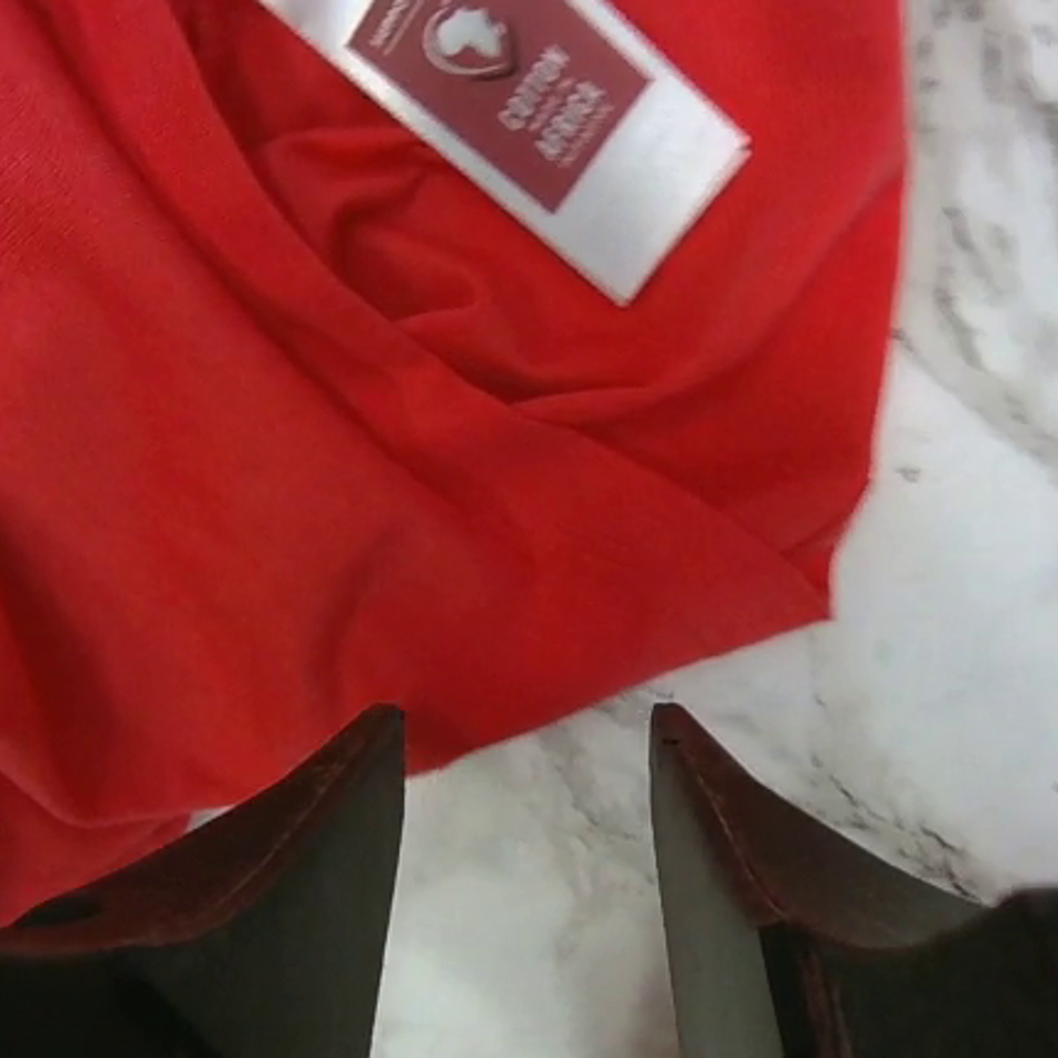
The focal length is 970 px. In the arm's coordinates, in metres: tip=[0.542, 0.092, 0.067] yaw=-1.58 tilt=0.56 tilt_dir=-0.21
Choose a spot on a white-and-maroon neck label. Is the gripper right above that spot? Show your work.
White-and-maroon neck label: at (509, 99)
Going straight down, the gripper lands at: (507, 642)
Offset right in the image ≈ 0.003 m
Offset up in the image ≈ 0.093 m
Image right, in the arm's axes = (cos(yaw), sin(yaw)) = (cos(-1.58), sin(-1.58)) = (-0.009, -1.000)
Image up, in the arm's axes = (-sin(yaw), cos(yaw)) = (1.000, -0.009)
Move = offset right × image right + offset up × image up = 0.003 × (-0.009, -1.000) + 0.093 × (1.000, -0.009) = (0.093, -0.004) m
Goal = tip + move = (0.542, 0.092) + (0.093, -0.004) = (0.635, 0.088) m
Length of the move = √(0.093² + (-0.004)²) = 0.093 m
Lined up (within 0.02 m)? 0.093 ≥ 0.02, so no
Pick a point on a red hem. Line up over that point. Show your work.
Red hem: at (385, 568)
Going straight down, the gripper lands at: (507, 642)
Offset right in the image ≈ -0.021 m
Offset up in the image ≈ 0.015 m
Image right, in the arm's axes = (cos(yaw), sin(yaw)) = (cos(-1.58), sin(-1.58)) = (-0.009, -1.000)
Image up, in the arm's axes = (-sin(yaw), cos(yaw)) = (1.000, -0.009)
Move = offset right × image right + offset up × image up = -0.021 × (-0.009, -1.000) + 0.015 × (1.000, -0.009) = (0.015, 0.021) m
Goal = tip + move = (0.542, 0.092) + (0.015, 0.021) = (0.557, 0.113) m
Length of the move = √(0.015² + 0.021²) = 0.026 m
Already lined up (within 0.02 m)? 0.026 ≥ 0.02, so no
